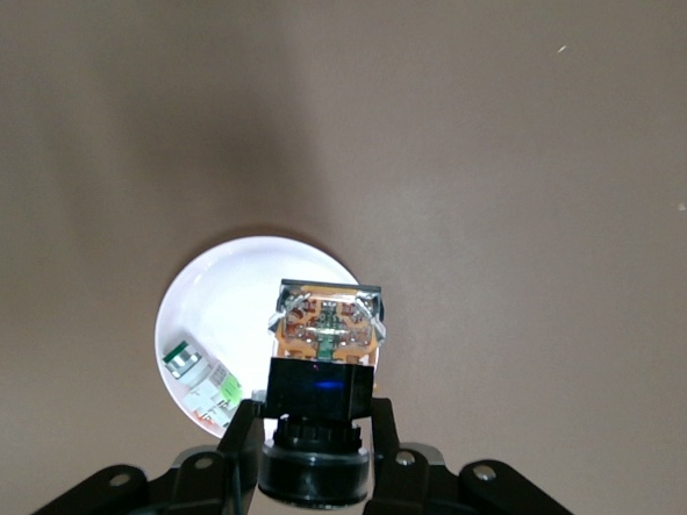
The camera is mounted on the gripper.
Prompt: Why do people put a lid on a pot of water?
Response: A lid traps heat, so the water boils faster.

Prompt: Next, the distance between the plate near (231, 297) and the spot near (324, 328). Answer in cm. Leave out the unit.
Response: 24.7

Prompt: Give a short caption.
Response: Gripper holding a clear-cased component over a plate

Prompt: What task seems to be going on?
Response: A gripper seems to be moving a clear-topped electrical part to or from a plate.

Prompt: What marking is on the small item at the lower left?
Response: a bright green patch

